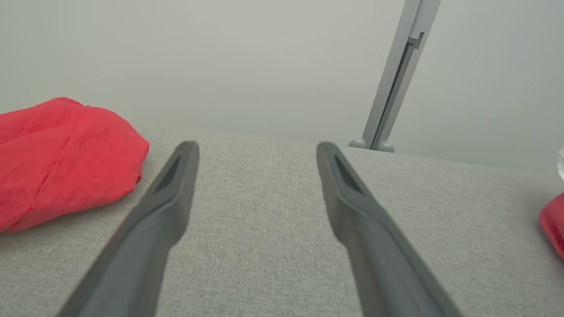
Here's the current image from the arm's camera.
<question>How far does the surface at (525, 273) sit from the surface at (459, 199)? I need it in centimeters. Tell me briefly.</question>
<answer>The surface at (459, 199) and the surface at (525, 273) are 10.0 cm apart.</answer>
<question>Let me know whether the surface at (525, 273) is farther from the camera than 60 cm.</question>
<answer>No.</answer>
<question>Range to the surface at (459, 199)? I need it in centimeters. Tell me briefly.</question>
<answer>From the viewpoint of this photo, the surface at (459, 199) is 35.8 cm away.</answer>
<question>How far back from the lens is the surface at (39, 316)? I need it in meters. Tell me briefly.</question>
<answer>From the viewpoint of this photo, the surface at (39, 316) is 0.183 m away.</answer>
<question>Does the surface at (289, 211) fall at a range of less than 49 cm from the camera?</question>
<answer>Yes.</answer>
